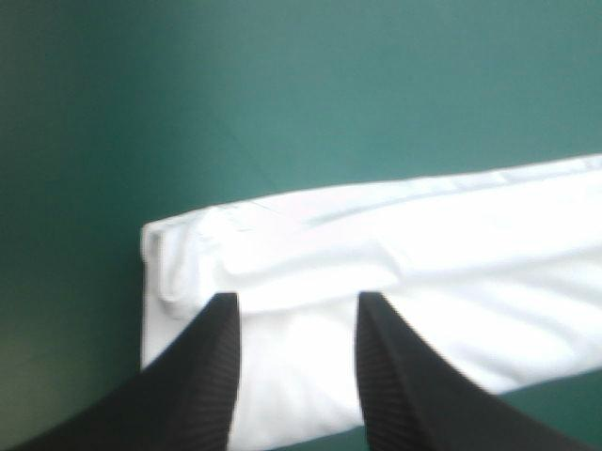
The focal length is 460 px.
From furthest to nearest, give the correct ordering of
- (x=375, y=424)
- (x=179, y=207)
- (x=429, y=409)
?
1. (x=179, y=207)
2. (x=375, y=424)
3. (x=429, y=409)

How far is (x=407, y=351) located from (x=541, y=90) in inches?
12.20

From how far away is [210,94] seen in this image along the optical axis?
29.7 centimetres

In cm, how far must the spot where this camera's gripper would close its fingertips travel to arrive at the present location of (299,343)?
17.5

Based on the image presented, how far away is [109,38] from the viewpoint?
0.957 feet

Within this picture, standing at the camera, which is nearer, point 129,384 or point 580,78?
point 129,384

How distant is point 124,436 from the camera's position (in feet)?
0.20

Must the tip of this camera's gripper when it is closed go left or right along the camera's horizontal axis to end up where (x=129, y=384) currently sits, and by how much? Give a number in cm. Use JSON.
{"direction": "left", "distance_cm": 2.9}

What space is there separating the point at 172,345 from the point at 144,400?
0.02 metres

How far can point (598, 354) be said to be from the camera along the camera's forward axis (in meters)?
0.32

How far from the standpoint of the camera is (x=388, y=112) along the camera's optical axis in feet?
1.03

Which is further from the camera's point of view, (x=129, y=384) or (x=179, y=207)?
(x=179, y=207)

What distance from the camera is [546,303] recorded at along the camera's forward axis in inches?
12.40

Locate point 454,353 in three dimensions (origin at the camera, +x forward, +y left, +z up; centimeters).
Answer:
(30.1, -10.1, -9.8)

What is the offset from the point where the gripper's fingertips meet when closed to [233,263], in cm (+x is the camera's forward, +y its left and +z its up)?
(16.6, 4.1, -0.6)

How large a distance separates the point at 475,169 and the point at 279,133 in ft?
0.45

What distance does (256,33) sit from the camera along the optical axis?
307 millimetres

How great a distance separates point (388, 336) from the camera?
0.09 metres

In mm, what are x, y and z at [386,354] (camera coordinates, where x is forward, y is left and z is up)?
(88, -17, -29)

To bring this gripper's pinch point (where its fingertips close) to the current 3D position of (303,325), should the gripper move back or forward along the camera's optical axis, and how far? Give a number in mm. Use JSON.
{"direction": "forward", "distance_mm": 168}

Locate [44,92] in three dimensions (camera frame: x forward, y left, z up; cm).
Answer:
(28.1, 15.1, 6.6)

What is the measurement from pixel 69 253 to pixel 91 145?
0.07m

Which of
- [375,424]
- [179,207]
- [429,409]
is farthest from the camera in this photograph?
[179,207]

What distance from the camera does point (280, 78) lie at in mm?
305

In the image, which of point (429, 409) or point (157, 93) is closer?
point (429, 409)

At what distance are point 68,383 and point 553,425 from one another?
305mm

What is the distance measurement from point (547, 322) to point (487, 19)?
214mm
